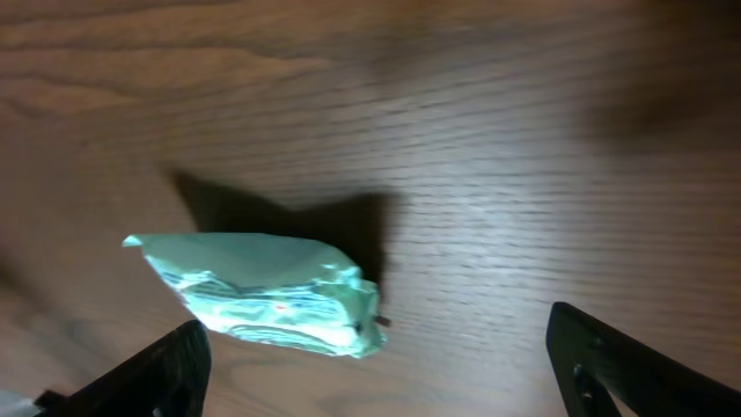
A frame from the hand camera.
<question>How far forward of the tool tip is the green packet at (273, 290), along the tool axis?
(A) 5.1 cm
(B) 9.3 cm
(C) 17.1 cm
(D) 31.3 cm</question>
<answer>A</answer>
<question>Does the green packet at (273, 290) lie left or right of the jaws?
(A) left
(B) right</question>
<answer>A</answer>
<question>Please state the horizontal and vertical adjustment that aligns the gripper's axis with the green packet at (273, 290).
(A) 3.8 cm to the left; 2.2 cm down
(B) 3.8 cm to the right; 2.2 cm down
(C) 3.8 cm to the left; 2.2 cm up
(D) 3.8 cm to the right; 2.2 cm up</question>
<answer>A</answer>
